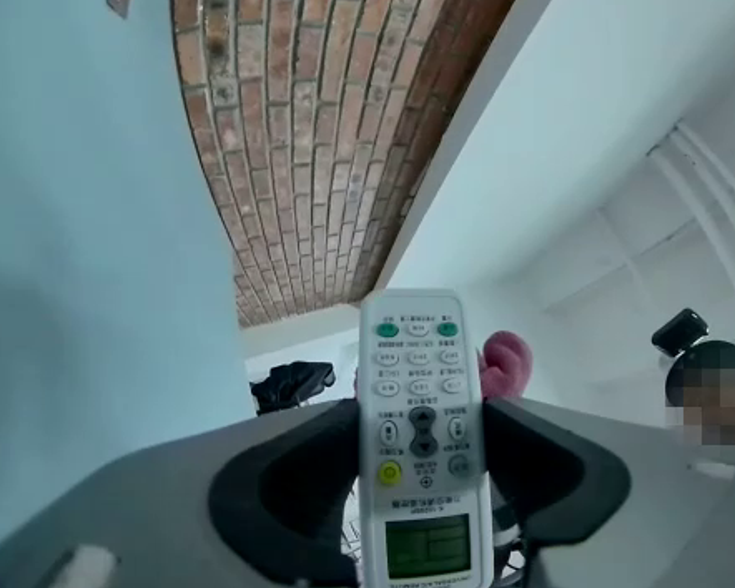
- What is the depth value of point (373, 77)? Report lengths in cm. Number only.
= 46.5
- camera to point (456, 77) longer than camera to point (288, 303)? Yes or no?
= No
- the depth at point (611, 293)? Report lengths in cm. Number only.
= 170.4
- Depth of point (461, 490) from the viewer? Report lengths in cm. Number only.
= 7.3
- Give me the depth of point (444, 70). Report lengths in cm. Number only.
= 46.8
